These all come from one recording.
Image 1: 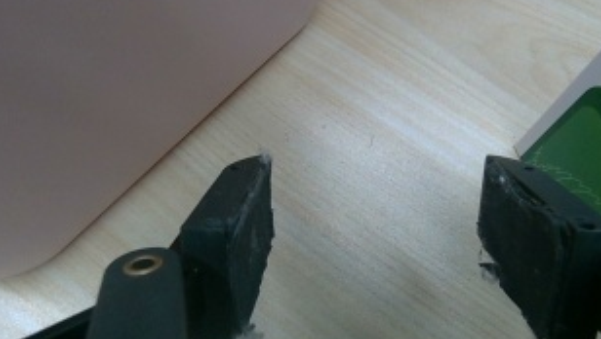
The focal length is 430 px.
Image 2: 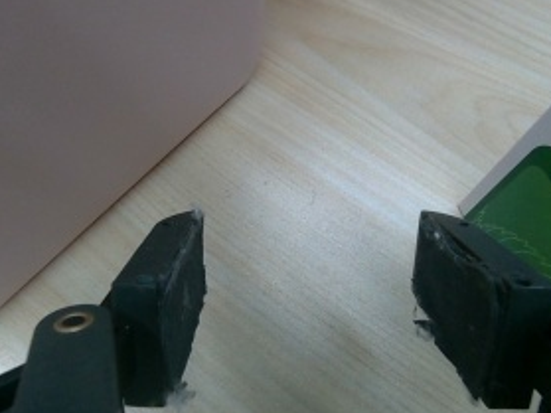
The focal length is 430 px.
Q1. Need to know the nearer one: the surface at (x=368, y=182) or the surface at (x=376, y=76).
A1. surface at (x=368, y=182)

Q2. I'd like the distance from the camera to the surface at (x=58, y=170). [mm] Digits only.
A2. 109

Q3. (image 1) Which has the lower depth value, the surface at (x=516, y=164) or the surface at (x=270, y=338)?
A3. surface at (x=516, y=164)

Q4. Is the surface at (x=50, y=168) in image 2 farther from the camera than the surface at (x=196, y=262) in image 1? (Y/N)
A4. Y.

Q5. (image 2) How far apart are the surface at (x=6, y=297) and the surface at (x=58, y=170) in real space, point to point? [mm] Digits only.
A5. 43

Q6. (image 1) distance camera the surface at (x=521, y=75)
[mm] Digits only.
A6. 153

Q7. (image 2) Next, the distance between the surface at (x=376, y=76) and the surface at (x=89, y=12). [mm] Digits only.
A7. 115

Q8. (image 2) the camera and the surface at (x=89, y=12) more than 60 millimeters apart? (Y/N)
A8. Y.

